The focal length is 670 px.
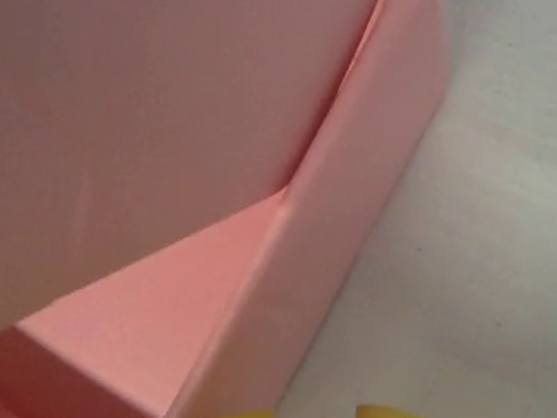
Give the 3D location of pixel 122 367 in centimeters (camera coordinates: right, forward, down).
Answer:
(-3.0, 13.1, 3.0)

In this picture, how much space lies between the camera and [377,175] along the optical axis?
11.2cm

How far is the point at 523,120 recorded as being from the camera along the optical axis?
117 millimetres

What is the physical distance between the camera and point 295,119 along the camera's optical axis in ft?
0.292

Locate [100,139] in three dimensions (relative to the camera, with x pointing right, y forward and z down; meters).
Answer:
(-0.016, 0.061, -0.006)

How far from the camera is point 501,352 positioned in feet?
0.365

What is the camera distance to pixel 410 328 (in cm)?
11.7

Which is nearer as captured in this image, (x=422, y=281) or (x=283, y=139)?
(x=283, y=139)

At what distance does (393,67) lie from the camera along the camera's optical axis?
0.098m

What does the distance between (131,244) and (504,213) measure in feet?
0.228

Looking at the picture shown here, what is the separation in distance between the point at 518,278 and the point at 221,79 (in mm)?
67

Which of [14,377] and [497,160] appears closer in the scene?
[497,160]

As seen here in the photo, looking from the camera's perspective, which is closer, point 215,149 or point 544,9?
point 215,149

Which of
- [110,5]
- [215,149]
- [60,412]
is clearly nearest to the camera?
[110,5]

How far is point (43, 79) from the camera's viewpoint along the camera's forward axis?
52 mm

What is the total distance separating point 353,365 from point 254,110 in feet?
0.188

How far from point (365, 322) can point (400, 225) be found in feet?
0.061

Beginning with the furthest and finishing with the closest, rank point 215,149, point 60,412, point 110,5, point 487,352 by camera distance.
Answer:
point 60,412, point 487,352, point 215,149, point 110,5

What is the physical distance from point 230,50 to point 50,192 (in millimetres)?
24

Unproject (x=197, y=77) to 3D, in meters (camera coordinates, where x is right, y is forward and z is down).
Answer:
(-0.008, 0.068, -0.013)

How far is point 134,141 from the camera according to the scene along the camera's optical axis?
0.065 meters

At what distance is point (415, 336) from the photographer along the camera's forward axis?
11.6 cm

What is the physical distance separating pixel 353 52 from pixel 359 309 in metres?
0.048
